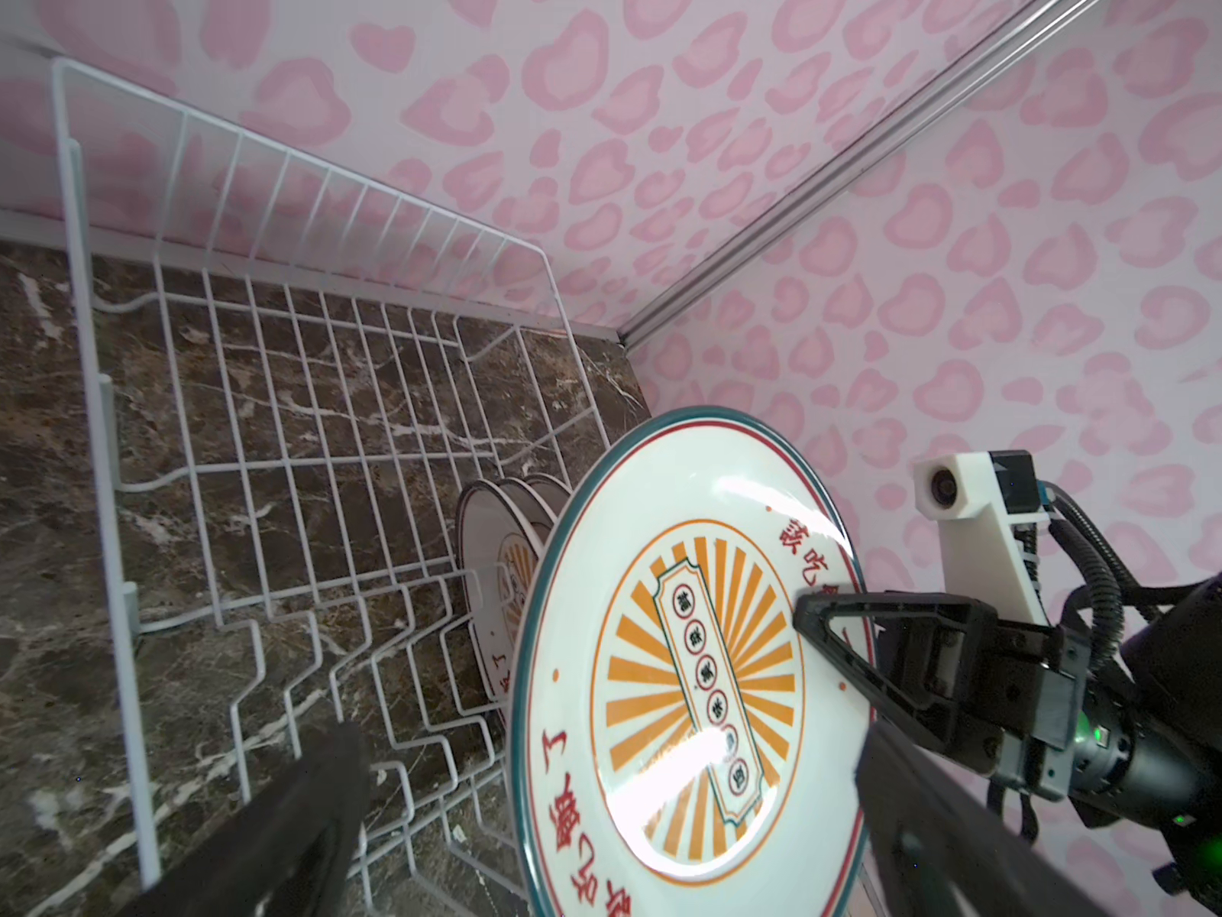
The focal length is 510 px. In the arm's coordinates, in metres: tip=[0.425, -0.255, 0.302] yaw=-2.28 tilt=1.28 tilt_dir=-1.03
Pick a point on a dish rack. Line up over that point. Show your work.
Dish rack: at (299, 354)
Spot straight below the gripper: (171, 848)
Offset right in the picture: about -0.044 m, ignoring height (the point only appears right of the landing spot because of the viewpoint)
Offset up in the picture: about 0.291 m
Picture right, in the arm's axes = (cos(yaw), sin(yaw)) = (cos(-2.28), sin(-2.28)) = (-0.651, -0.759)
Picture up, in the arm's axes = (-sin(yaw), cos(yaw)) = (0.759, -0.651)
Move = offset right * picture right + offset up * picture up = -0.044 * (-0.651, -0.759) + 0.291 * (0.759, -0.651) = (0.250, -0.156) m
Target = tip + move = (0.425, -0.255) + (0.250, -0.156) = (0.675, -0.411) m
Distance to move = sqrt(0.250^2 + (-0.156)^2) = 0.295 m
Already lined up (within 0.02 m)? 0.295 >= 0.02, so no
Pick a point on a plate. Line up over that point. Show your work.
Plate: at (690, 730)
Spot straight below the gripper: (171, 848)
Offset right in the picture: about 0.103 m
Offset up in the picture: about 0.026 m
Picture right, in the arm's axes = (cos(yaw), sin(yaw)) = (cos(-2.28), sin(-2.28)) = (-0.651, -0.759)
Picture up, in the arm's axes = (-sin(yaw), cos(yaw)) = (0.759, -0.651)
Move = offset right * picture right + offset up * picture up = 0.103 * (-0.651, -0.759) + 0.026 * (0.759, -0.651) = (-0.047, -0.095) m
Target = tip + move = (0.425, -0.255) + (-0.047, -0.095) = (0.378, -0.350) m
Distance to move = sqrt((-0.047)^2 + (-0.095)^2) = 0.106 m
Already lined up (within 0.02 m)? 0.106 >= 0.02, so no
